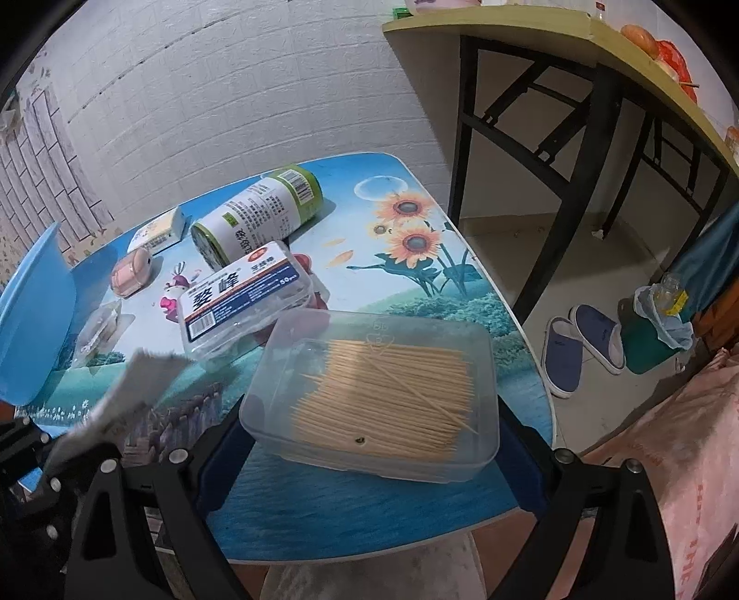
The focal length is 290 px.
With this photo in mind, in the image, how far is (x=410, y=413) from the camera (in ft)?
0.304

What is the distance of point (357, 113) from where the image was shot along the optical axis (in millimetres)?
579

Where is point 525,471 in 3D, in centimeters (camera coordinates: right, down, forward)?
(4.8, 4.8, 6.9)

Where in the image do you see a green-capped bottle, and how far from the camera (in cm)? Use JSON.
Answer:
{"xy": [259, 212], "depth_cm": 16.7}

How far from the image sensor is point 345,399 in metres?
0.099

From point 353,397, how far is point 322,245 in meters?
0.130

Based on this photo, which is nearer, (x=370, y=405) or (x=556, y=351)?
(x=370, y=405)

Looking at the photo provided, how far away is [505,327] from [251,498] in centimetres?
15.7

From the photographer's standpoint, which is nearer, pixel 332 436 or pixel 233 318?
pixel 332 436

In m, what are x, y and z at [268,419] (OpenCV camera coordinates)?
(-0.036, 0.037, 0.092)

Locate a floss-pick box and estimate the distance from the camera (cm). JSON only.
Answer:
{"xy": [245, 296], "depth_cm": 14.0}

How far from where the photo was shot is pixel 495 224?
3.153 feet

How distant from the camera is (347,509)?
9.9 centimetres

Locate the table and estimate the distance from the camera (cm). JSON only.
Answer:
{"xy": [415, 221], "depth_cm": 20.6}

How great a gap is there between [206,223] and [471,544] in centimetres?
27.5

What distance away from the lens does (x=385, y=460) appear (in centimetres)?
8.4

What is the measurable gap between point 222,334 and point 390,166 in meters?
0.239

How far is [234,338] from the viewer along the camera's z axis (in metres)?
0.133

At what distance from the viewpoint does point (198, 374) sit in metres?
0.142

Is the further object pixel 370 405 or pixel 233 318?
pixel 233 318

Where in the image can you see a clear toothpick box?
[373, 392]

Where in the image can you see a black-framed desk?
(554, 93)
